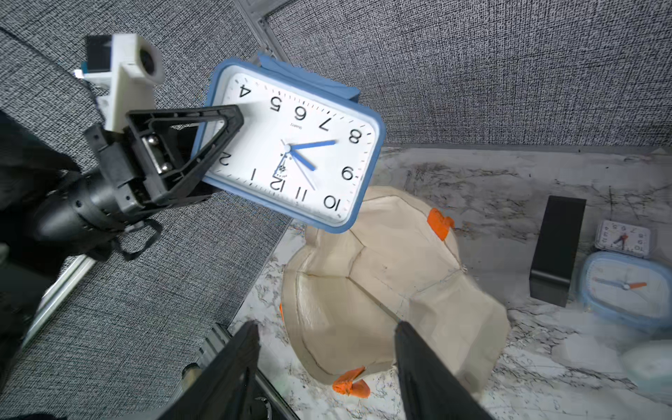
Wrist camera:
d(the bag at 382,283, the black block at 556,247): 0.292 m
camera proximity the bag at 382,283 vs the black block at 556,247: the black block
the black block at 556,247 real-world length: 0.159 m
